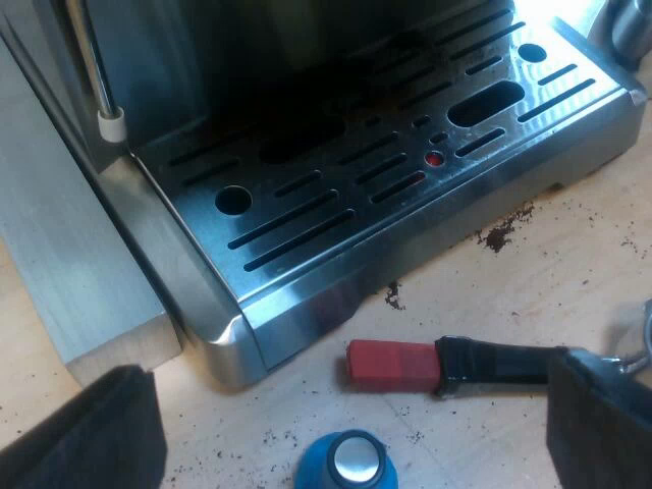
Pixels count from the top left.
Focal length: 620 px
Tell me the distance from the camera to the spot at [147, 302]. (Unit: millimeters) Roughly is fine. Answer: About 295 millimetres.
camera to the espresso machine located at [428, 255] distance pls
(Unit: millimeters) Roughly is fine. Answer: About 356 millimetres.
what depth is the handle located at [498, 361] at
(Unit: millimeters) Roughly is fine. Answer: About 323 millimetres.
What distance is there between the handle located at [498, 361] and the espresso machine located at [428, 255] (millimeters)? Roughly is fine. Answer: About 72 millimetres.
what is distance of the spot at [71, 319] to the camera
(Unit: millimeters) Roughly is fine. Answer: About 288 millimetres.
